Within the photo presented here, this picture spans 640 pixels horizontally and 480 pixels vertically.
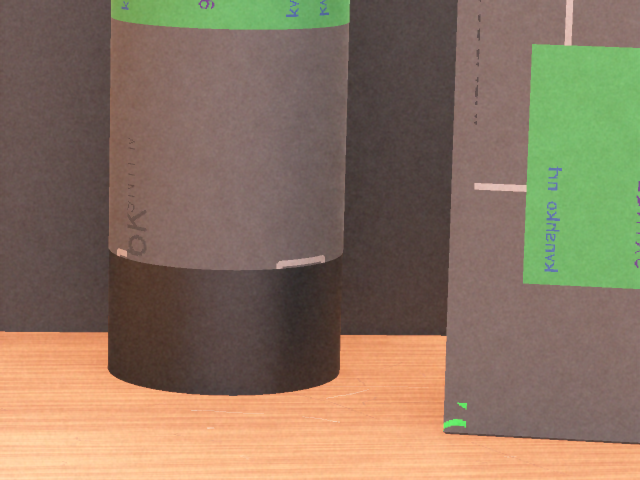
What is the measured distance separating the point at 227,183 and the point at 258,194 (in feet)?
0.03

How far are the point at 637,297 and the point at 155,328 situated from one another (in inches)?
6.13

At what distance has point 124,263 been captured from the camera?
791 mm

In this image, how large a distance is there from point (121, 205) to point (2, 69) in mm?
90

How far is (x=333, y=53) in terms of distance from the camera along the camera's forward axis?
0.78 metres

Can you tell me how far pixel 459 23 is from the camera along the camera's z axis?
28.31 inches

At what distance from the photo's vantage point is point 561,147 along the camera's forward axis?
72.1 cm

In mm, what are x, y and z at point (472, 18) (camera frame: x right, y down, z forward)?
(44, -64, 718)

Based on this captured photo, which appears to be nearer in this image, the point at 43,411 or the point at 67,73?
the point at 43,411

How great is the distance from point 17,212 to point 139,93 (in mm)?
103

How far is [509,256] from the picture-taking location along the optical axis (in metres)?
0.73

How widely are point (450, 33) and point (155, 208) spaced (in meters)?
0.14

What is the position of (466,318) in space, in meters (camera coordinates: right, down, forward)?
(0.043, 0.023, 0.733)

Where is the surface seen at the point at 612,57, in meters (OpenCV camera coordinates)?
(0.084, -0.052, 0.715)

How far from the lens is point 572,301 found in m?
0.73

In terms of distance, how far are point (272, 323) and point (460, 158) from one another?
93 mm

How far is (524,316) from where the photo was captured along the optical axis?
2.398ft

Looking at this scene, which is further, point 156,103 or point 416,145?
point 416,145

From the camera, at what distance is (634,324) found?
2.385 ft

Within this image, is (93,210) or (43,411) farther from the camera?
(93,210)

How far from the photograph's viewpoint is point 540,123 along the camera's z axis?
72.1 centimetres
